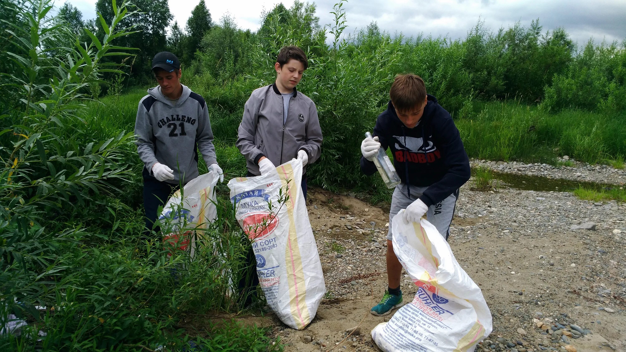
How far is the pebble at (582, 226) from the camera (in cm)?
490.6
